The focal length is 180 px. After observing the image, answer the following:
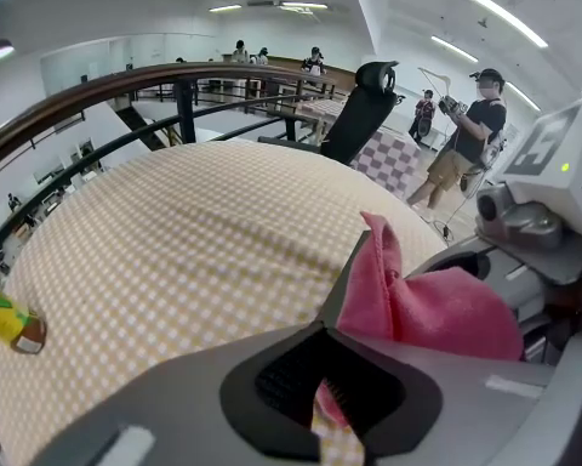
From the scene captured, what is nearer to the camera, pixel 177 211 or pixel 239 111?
pixel 177 211

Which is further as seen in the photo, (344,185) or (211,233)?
(344,185)

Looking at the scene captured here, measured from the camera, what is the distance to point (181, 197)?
1.216ft

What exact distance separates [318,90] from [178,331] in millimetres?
3677

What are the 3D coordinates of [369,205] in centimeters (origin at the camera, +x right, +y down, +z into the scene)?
(19.4, -7.0, 42.7)

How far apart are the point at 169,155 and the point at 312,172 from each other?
0.42 meters

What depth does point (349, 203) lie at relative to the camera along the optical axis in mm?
417

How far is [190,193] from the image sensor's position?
37.9 cm

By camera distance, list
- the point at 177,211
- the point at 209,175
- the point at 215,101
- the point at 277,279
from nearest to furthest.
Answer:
the point at 277,279 → the point at 177,211 → the point at 209,175 → the point at 215,101

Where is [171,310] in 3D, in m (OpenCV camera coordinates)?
(-0.172, 0.107, 0.232)

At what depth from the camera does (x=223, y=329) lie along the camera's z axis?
0.23 metres

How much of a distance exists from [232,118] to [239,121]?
12.68 inches

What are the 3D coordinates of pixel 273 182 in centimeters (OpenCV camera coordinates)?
(-4.3, -11.9, 42.7)

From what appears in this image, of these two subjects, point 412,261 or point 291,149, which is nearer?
point 412,261

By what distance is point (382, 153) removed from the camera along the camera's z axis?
4.109 feet

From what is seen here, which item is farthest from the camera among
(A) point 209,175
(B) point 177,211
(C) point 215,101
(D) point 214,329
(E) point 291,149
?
(C) point 215,101

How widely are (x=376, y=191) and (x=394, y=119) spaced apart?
143.9cm

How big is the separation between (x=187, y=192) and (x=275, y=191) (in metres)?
0.20

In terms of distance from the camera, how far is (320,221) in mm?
360

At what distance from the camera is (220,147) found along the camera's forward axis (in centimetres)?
52.4

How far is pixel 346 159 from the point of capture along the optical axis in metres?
0.90

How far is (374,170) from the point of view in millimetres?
1361

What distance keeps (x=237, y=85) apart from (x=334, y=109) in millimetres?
3426
